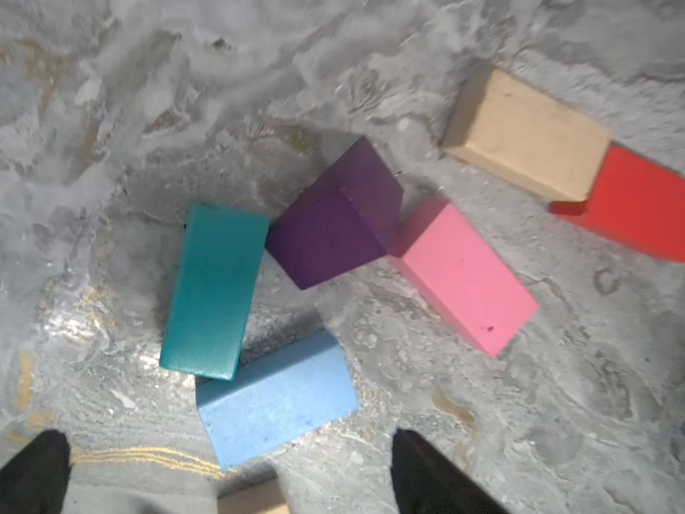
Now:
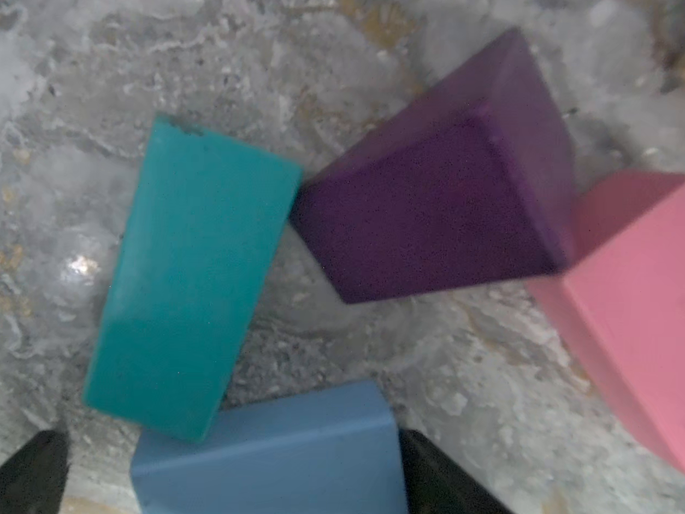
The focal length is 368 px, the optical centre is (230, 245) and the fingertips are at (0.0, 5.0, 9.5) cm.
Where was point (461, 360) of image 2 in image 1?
[369, 313]
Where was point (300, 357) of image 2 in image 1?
[279, 326]
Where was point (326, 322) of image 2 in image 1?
[292, 303]
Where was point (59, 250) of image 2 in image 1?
[132, 282]
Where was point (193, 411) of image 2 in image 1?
[226, 360]
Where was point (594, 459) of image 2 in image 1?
[453, 361]
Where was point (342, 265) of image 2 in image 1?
[295, 268]
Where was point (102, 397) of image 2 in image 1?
[171, 361]
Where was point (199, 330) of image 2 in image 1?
[225, 312]
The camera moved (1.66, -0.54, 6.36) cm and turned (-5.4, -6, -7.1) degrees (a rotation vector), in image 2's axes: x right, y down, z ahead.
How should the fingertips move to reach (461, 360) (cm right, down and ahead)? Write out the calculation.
Same point in image 1: (369, 313)
Lens distortion: small
With the camera's turn undone = (369, 313) rotated by (5.4, 6, 7.1) degrees = (405, 299)
Parallax in y = 299 − 360 = -61 px
Pixels from centre = 299 − 245 = 54 px
Depth = (focal length × move down − pixels from centre × move ahead) ÷ parallax = (368 × (-0.54) − 54 × 6.36) ÷ (-61) = (-198.72 − 343.44) ÷ (-61) = -542.16 ÷ (-61) = 8.9 cm
Right of the camera ≈ 5.6 cm
Down from the camera ≈ 2.6 cm
Offset = (right, down, depth) − fingertips = (5.6, 2.6, 8.9) − (0.0, 5.0, 9.5) = (5.6, -2.4, -0.6) cm
Is that point where the fingertips would close? no
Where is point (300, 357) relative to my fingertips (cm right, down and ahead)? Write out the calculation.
Same point in image 1: (279, 326)
Lens distortion: small
With the camera's turn undone = (279, 326) rotated by (5.4, 6, 7.1) degrees = (309, 299)
Parallax in y = 299 − 357 = -58 px
Pixels from centre = 299 − 245 = 54 px
Depth = (focal length × move down − pixels from centre × move ahead) ÷ parallax = (368 × (-0.54) − 54 × 6.36) ÷ (-58) = (-198.72 − 343.44) ÷ (-58) = -542.16 ÷ (-58) = 9.3 cm
Right of the camera = (x − centre x) × depth ÷ focal length = (300 − 230) × 9.3 ÷ 368 = 1.8 cm
Down from the camera = (y − centre y) × depth ÷ focal length = (357 − 245) × 9.3 ÷ 368 = 2.8 cm
Offset = (right, down, depth) − fingertips = (1.8, 2.8, 9.3) − (0.0, 5.0, 9.5) = (1.8, -2.2, -0.2) cm
Is that point where the fingertips would close? no
